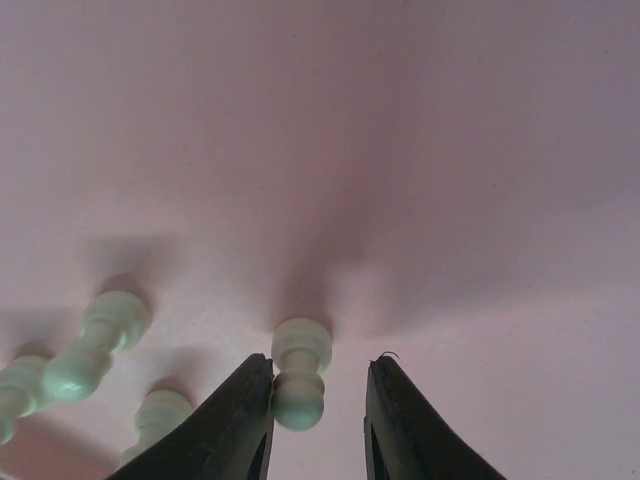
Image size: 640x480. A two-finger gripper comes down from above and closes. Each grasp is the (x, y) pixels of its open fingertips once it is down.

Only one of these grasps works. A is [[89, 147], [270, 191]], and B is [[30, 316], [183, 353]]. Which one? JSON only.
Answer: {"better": "B", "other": "misses"}

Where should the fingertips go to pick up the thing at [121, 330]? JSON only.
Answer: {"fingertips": [[44, 284], [170, 371]]}

